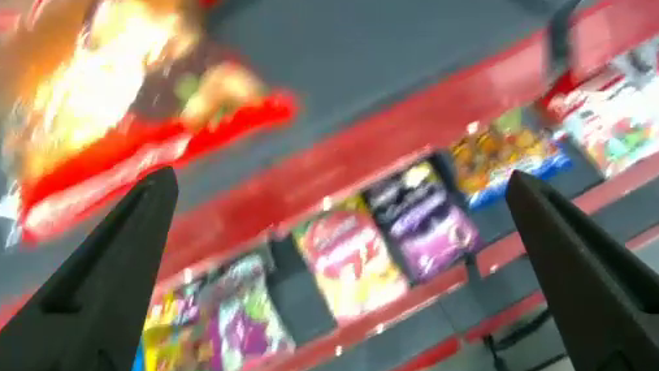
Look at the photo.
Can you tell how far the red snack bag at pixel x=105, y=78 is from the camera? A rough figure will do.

23 centimetres.

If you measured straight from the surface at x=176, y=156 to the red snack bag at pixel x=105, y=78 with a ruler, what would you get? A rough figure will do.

6 centimetres.

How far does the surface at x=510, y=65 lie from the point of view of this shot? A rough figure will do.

27 centimetres.

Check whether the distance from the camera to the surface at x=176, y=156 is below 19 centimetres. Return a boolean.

False

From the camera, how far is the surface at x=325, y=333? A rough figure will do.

60 centimetres.

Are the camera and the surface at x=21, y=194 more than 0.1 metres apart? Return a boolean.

True

